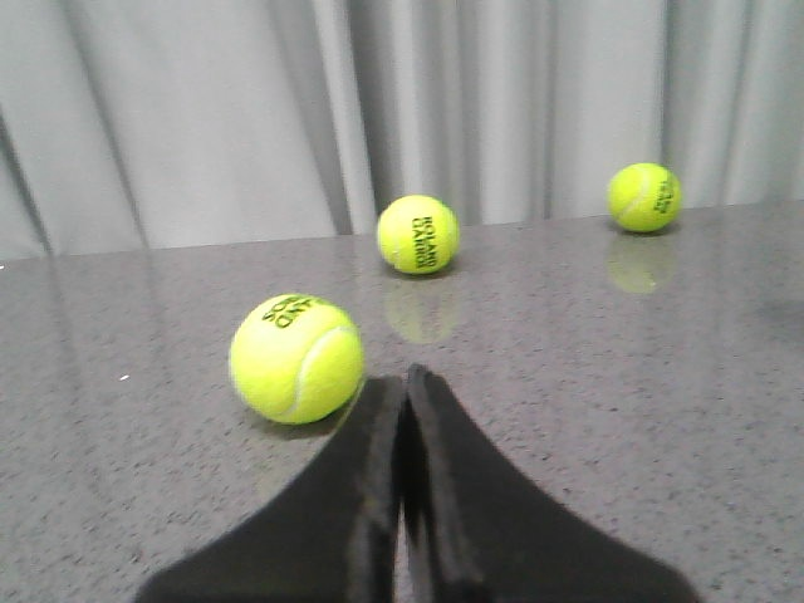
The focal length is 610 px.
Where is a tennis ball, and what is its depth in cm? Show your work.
Position in the image: (297, 351)
Opposite edges: (229, 358), (362, 358)
Size in pixels = 362 - 229 = 133 px
Physical size ≈ 6.7 cm
Distance = focal length · physical size / size in pixels = 610 · 6.7 / 133 = 30.7 cm
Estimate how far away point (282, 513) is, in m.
0.07
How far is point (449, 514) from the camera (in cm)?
7.2
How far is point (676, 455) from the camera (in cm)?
28.6
